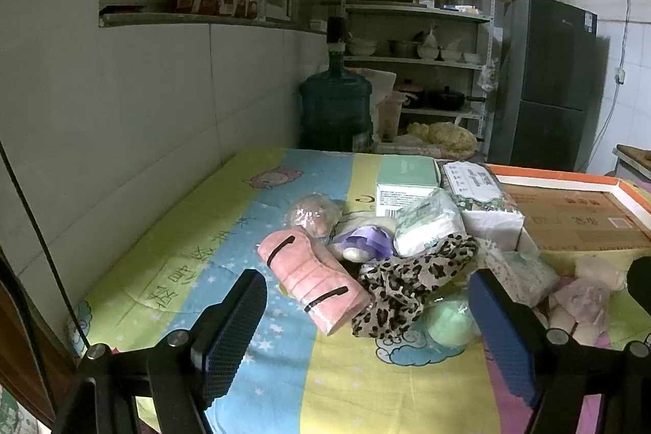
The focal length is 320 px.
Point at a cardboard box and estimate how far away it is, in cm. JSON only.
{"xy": [404, 180], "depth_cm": 33.0}
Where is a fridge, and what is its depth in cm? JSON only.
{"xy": [552, 65], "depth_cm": 165.2}
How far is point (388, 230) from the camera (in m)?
0.297
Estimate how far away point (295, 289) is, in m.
0.216
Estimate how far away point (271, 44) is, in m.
0.745
